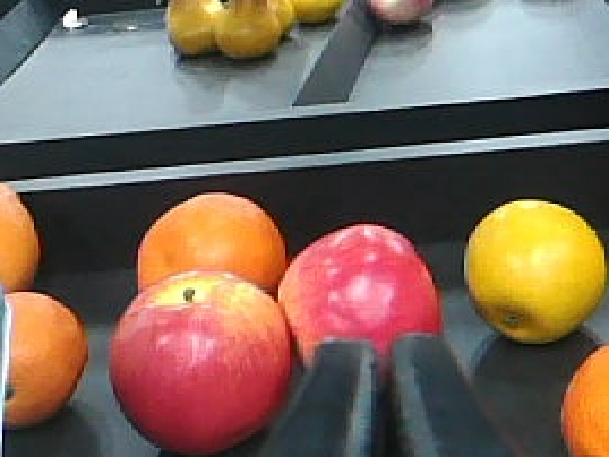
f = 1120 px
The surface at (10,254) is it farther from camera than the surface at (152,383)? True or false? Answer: true
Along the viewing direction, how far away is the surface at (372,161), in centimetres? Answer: Looks like 79.9 cm.
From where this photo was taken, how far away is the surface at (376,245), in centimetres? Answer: Somewhere near 62.6 cm.
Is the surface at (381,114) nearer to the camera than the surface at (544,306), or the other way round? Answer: That's the surface at (544,306).
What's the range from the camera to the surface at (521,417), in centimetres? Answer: Looks like 61.1 cm.
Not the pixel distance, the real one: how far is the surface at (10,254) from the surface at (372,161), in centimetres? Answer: Approximately 25.1 cm.
